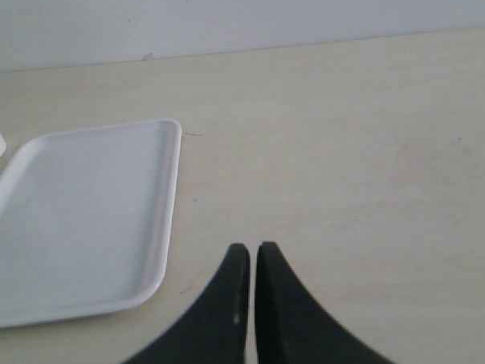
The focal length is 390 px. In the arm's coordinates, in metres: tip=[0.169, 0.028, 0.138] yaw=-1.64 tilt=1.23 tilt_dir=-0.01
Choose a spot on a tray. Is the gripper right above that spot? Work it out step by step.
Tray: at (81, 215)
Where the gripper would land: below the picture
Gap right in the picture ≈ -0.192 m
Gap up in the picture ≈ 0.192 m
Picture right, in the arm's axes = (cos(yaw), sin(yaw)) = (cos(-1.64), sin(-1.64)) = (-0.069, -0.998)
Picture up, in the arm's axes = (-sin(yaw), cos(yaw)) = (0.998, -0.069)
Move = gap right × picture right + gap up × picture up = -0.192 × (-0.069, -0.998) + 0.192 × (0.998, -0.069) = (0.205, 0.178) m
Target = tip + move = (0.169, 0.028) + (0.205, 0.178) = (0.374, 0.206) m
Length of the move = √(0.205² + 0.178²) = 0.271 m
Lined up (within 0.02 m)? 0.271 ≥ 0.02, so no
